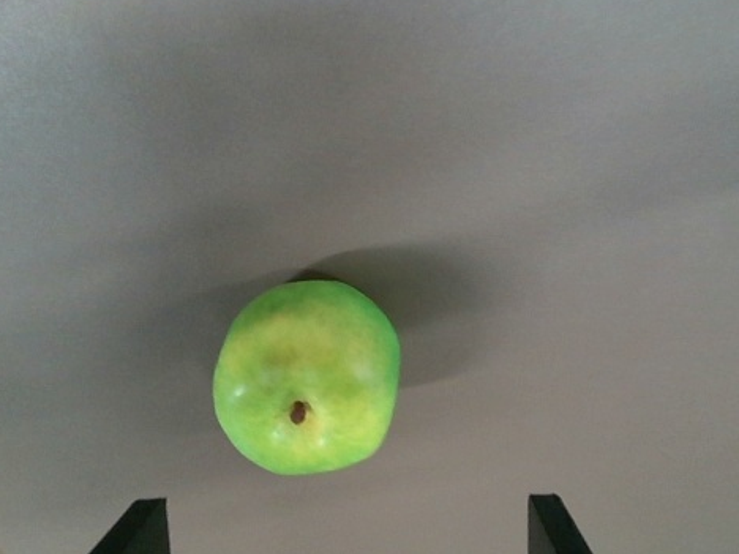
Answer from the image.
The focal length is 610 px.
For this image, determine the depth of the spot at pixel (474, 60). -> The range from the camera to the spot at pixel (474, 60) is 238 millimetres.
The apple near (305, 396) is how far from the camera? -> Seen from the camera, the apple near (305, 396) lies at a depth of 241 millimetres.
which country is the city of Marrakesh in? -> Morocco
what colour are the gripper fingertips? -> They're dark, close to black.
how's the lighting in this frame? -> Dim and uneven, with soft shadows
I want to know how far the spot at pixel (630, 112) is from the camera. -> Looking through the camera, the spot at pixel (630, 112) is about 244 millimetres away.
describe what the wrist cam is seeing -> A round green fruit with a small brown stem sits on a plain grey surface, with the tips of two dark gripper fingers at the bottom edge.
